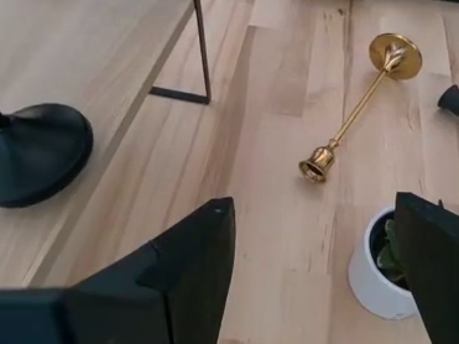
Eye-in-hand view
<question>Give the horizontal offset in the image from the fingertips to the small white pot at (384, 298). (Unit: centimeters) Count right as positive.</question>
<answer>+6.9</answer>
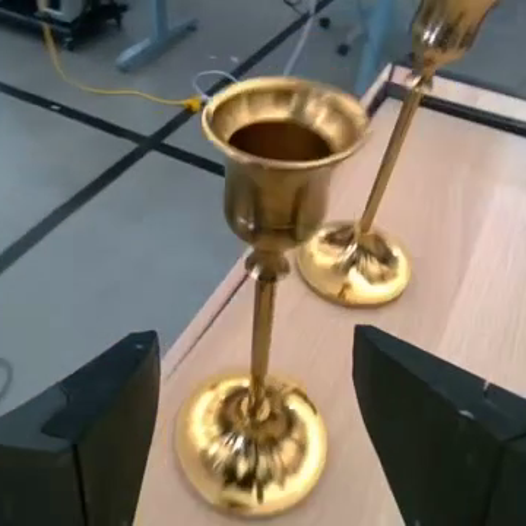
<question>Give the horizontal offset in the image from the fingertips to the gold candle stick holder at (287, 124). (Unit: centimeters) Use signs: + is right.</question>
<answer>+0.7</answer>
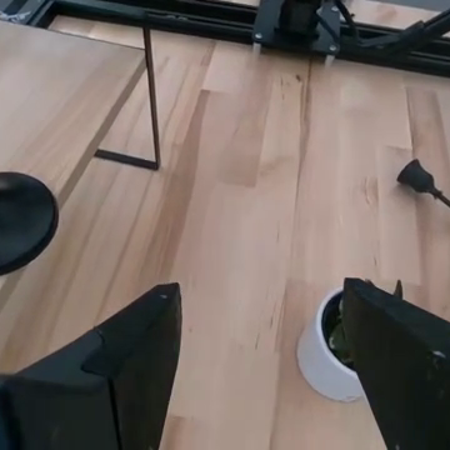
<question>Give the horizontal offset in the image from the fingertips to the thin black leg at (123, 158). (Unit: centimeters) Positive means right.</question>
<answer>-13.0</answer>
